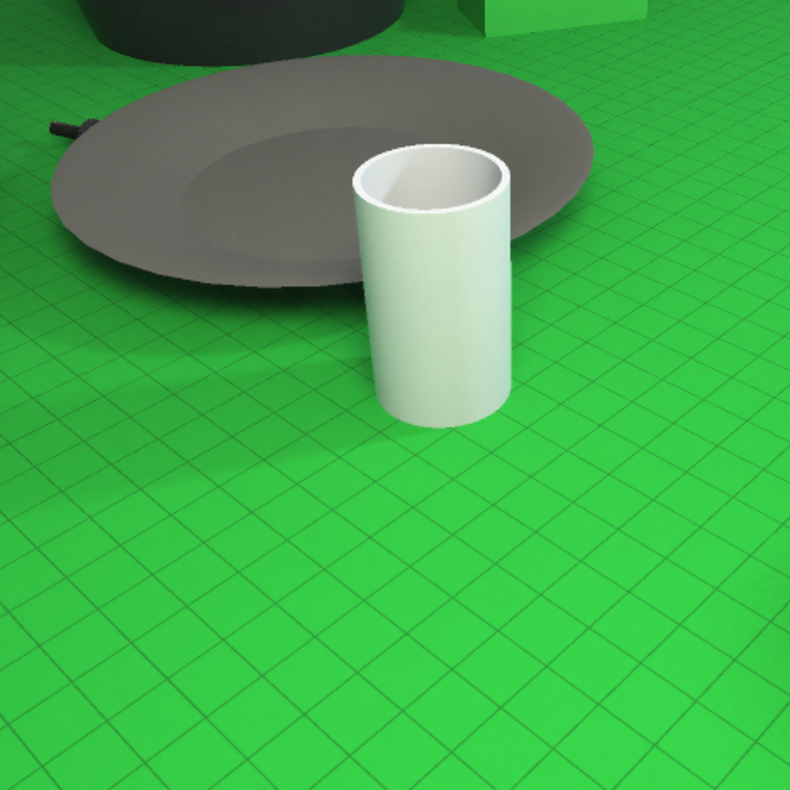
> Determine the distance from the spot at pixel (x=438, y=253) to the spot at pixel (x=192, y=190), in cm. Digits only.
18.3
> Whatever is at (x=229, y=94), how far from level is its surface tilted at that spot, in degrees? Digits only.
22
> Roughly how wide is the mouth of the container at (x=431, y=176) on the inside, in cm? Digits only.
3.7
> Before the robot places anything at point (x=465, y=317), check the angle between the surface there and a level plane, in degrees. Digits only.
90
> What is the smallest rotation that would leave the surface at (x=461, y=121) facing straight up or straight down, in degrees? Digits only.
22
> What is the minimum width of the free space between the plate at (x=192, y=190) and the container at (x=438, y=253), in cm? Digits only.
1.2
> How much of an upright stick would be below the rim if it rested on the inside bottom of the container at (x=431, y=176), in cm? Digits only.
6.4
